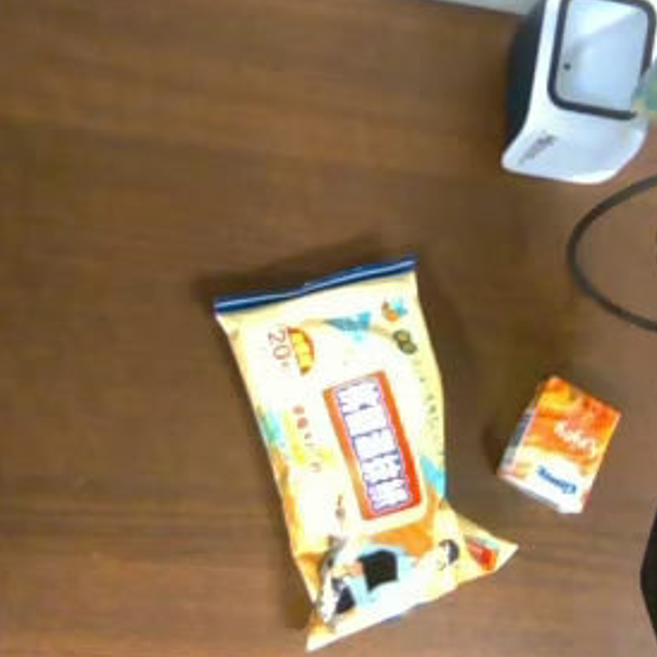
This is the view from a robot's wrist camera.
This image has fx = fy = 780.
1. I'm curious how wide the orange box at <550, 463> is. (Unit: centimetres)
approximately 5.7 cm
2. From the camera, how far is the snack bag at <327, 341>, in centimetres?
approximately 49.8 cm
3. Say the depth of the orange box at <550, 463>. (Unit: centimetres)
approximately 51.3 cm
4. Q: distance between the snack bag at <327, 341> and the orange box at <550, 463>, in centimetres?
approximately 17.0 cm
